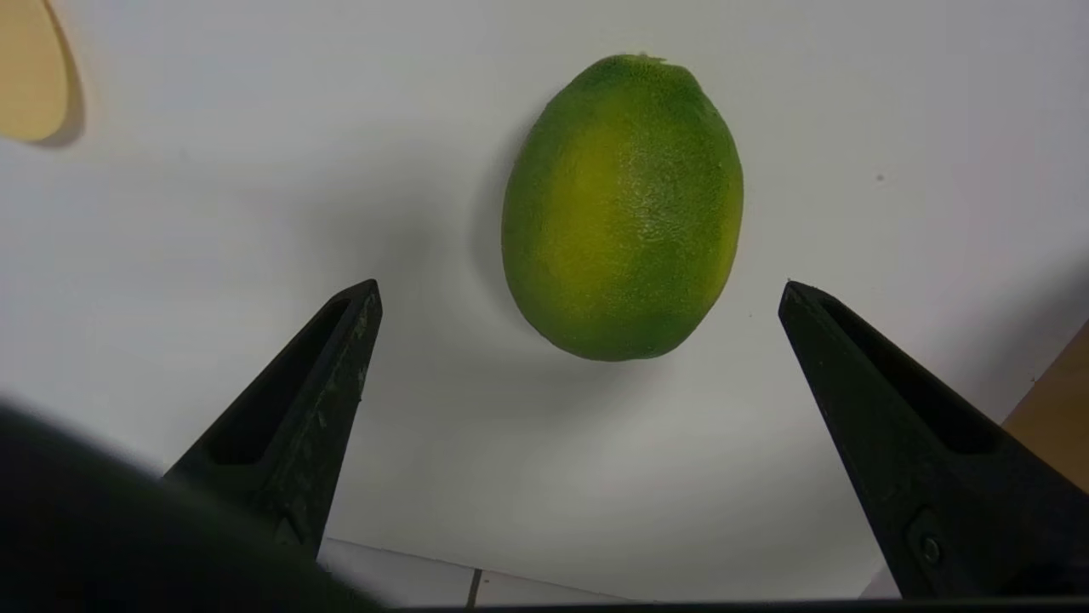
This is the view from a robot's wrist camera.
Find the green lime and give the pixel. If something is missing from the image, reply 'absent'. <623, 203>
